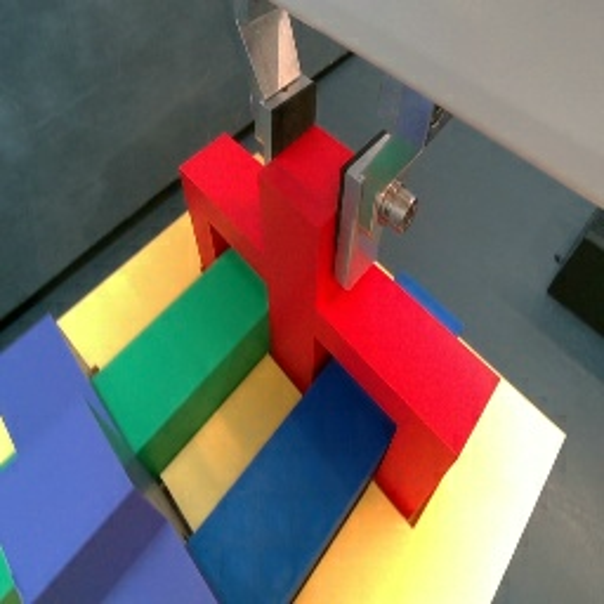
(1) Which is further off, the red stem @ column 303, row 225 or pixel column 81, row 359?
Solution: Pixel column 81, row 359.
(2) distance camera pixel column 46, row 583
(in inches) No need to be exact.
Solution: About 4 inches.
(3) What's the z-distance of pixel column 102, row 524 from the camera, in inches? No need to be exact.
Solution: About 4 inches.
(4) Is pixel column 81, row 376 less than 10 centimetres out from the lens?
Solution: No.
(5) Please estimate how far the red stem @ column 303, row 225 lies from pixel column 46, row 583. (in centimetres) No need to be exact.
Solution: About 10 centimetres.
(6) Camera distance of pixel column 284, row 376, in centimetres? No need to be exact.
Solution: About 20 centimetres.
